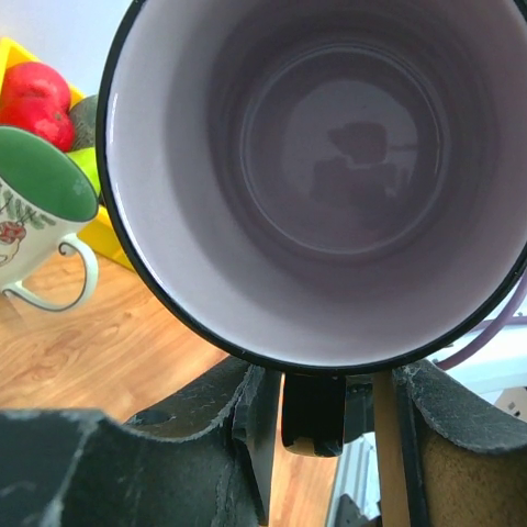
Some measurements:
Q1. To put the mug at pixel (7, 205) dead centre, is aiming the camera a bit more to the left the correct fix?
A1. yes

Q2. If you swept your gaze across the photo from one side edge to the other, which edge, left or right, should you start from to reach the mug as late as possible?
A2. right

Q3. On a centred gripper, which side is a bumper pad against the handle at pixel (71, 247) least needed, right or left?
A3. right

